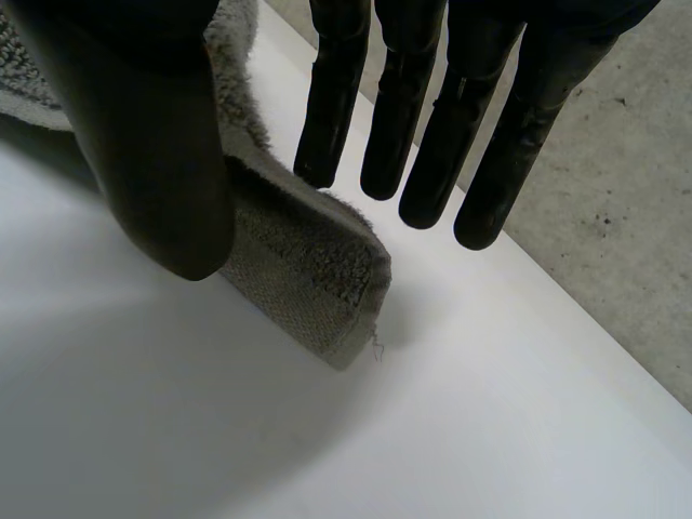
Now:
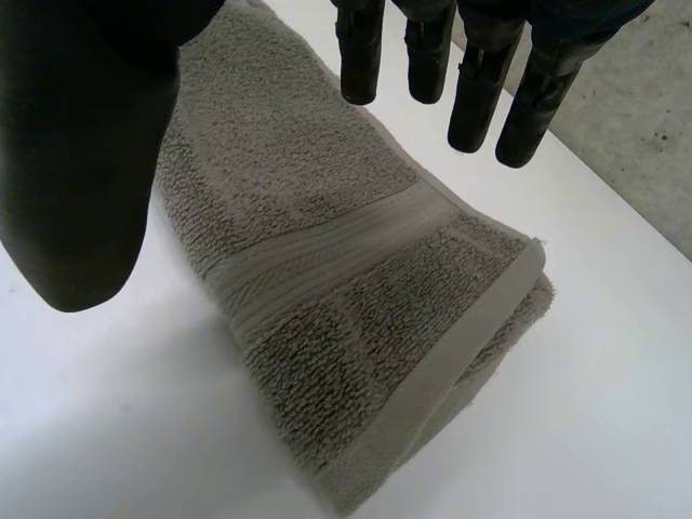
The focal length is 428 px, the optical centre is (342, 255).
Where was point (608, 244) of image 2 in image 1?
[559, 345]
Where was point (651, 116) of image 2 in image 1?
[591, 196]
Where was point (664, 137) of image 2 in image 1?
[607, 221]
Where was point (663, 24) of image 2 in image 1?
[597, 99]
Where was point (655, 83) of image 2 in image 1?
[594, 161]
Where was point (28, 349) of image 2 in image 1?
out of view
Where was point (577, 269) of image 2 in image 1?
[531, 377]
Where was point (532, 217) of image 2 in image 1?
[468, 301]
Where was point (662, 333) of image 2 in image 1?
[646, 476]
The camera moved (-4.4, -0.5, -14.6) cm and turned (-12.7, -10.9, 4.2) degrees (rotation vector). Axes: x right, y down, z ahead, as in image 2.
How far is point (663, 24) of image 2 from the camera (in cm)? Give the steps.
Same point in image 1: (597, 99)
Lens distortion: small
With the camera's turn undone = (597, 99) rotated by (12.7, 10.9, -4.2) degrees = (750, -87)
Disparity in y = -87 - 24 = -111 px
Pixels from centre = -87 - 255 = -342 px
Depth = (focal length * move down - pixels from centre * move ahead) / disparity = (428 * (-0.5) - (-342) * (-14.6)) / (-111) = (-214 - 4993.2) / (-111) = -5207.2 / (-111) = 46.9 cm
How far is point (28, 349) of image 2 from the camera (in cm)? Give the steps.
Same point in image 1: out of view, so can't triangulate
Depth by eye ~ 23.9 cm
